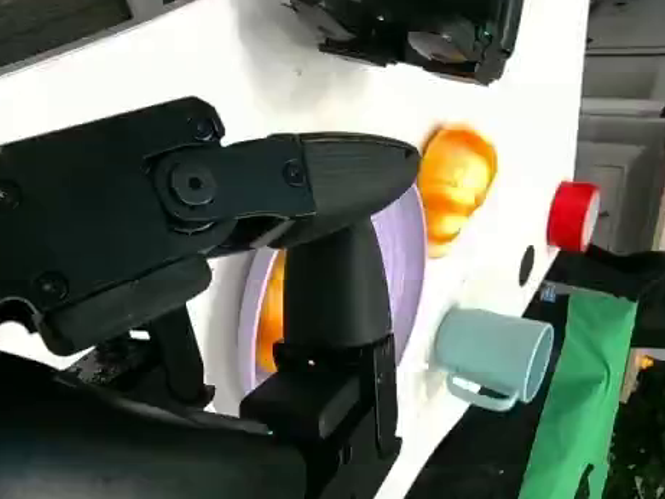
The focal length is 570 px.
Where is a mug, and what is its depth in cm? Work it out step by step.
Pixel: (494, 351)
Endpoints: (434, 349), (546, 372)
Size in the image = √((546 - 434)² + (372 - 349)²) = 114 px
Physical size ≈ 11.1 cm
Distance from the camera = focal length · physical size / size in the image = 570 · 11.1 / 114 = 55.5 cm
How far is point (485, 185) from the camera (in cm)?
44.4
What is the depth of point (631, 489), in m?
3.966
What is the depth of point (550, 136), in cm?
70.7
